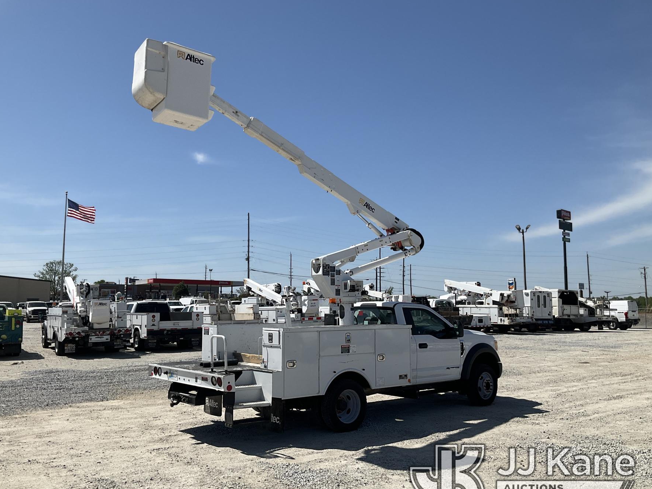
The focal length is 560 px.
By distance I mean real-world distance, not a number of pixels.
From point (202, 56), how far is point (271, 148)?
7210mm

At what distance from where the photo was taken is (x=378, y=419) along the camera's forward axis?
9.17 meters

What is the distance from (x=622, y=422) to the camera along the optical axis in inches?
355

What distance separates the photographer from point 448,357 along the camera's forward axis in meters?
9.84

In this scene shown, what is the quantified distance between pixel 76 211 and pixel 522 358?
3445cm

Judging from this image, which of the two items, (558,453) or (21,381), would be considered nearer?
(558,453)

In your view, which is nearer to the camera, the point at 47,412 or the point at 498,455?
the point at 498,455

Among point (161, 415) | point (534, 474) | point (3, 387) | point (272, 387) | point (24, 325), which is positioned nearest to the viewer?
point (534, 474)

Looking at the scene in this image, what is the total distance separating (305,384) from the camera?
7.64 meters

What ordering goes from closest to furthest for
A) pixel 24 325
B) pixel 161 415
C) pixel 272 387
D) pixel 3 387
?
pixel 272 387, pixel 161 415, pixel 3 387, pixel 24 325

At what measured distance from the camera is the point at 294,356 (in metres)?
7.57

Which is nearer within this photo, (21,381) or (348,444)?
(348,444)

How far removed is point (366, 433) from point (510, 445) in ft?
6.50

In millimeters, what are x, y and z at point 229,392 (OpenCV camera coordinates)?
(-1264, 1932, 7284)

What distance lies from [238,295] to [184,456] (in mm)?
26768

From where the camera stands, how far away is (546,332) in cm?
3915

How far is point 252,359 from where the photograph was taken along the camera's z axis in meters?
8.47

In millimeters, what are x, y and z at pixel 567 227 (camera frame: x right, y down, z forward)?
(24433, -1685, 57454)

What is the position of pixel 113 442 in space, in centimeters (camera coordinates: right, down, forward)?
(-294, 274, 768)

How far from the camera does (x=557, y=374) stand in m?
15.2

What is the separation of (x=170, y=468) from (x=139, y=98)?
577 centimetres

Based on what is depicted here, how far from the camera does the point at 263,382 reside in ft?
24.9

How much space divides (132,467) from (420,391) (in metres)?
4.86
